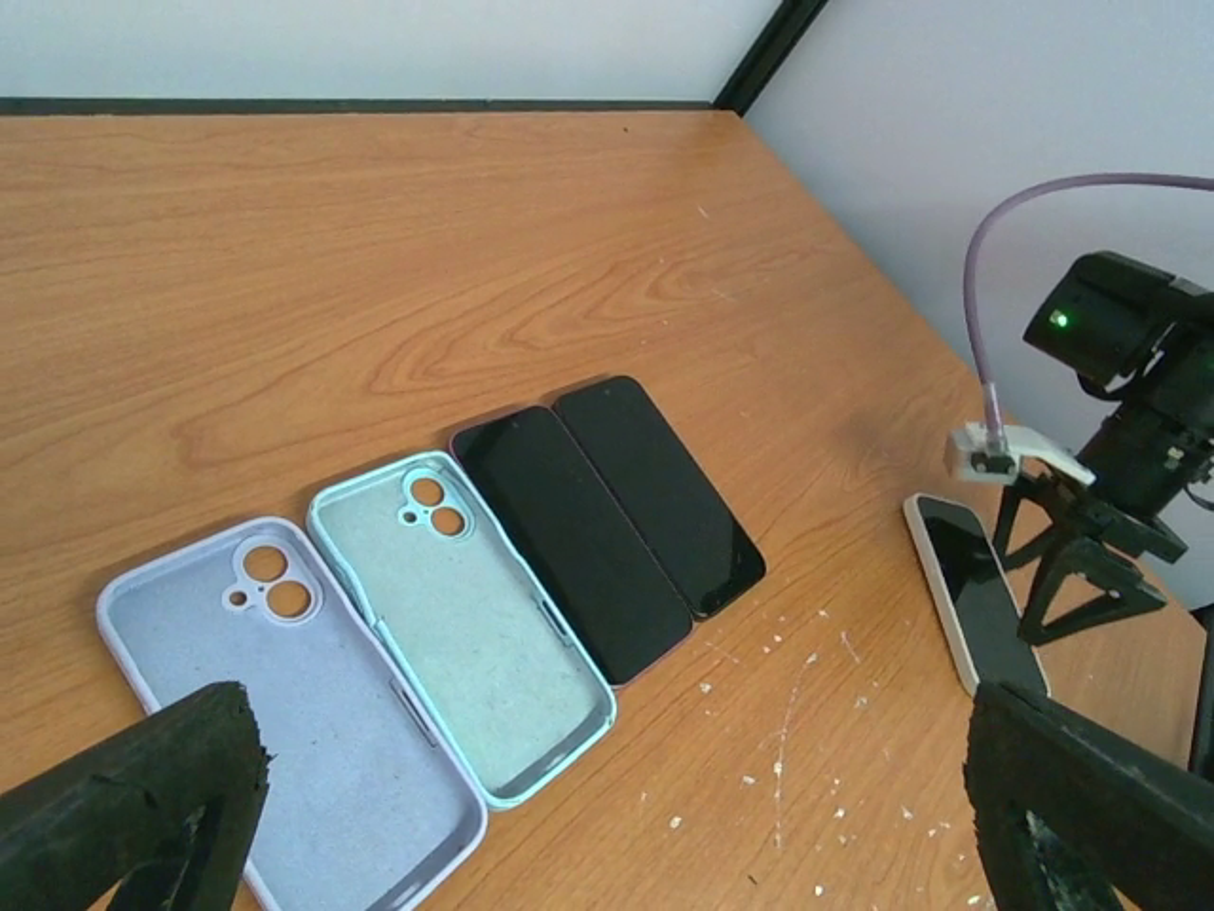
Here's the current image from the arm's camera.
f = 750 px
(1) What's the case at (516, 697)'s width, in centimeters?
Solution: Roughly 7.2 cm.
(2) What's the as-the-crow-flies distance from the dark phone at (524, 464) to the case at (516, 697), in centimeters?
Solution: Roughly 11.8 cm.
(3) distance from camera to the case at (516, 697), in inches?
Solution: Roughly 12.3 in.
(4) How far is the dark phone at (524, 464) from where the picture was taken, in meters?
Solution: Roughly 0.378 m.
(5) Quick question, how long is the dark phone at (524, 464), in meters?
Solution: Roughly 0.143 m.
